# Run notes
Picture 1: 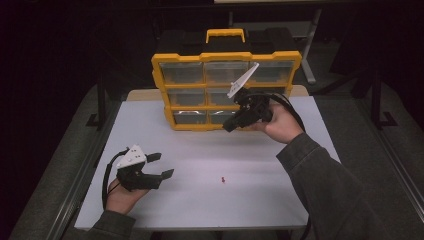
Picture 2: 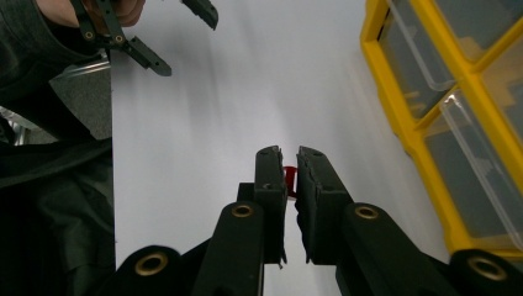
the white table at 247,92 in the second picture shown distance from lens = 0.344 m
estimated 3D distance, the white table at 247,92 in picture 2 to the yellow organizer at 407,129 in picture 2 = 0.189 m
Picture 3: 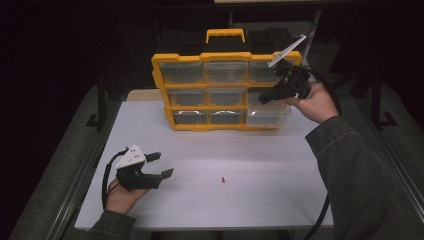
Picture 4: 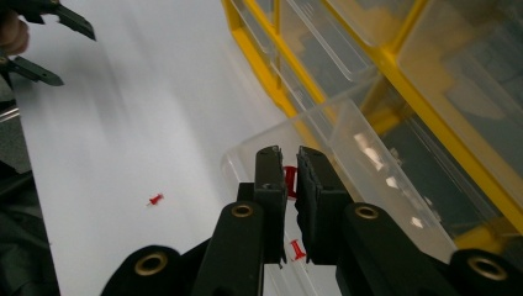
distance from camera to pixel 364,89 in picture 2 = 0.326 m
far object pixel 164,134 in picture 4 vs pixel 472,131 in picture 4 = pixel 164,134 in picture 4
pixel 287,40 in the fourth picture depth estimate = 0.250 m
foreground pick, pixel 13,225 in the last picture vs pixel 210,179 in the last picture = pixel 210,179 in the last picture
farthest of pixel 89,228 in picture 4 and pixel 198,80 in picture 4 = pixel 198,80 in picture 4
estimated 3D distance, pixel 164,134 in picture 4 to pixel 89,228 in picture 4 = 0.147 m
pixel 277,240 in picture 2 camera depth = 0.077 m
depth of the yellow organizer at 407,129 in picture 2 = 0.277 m
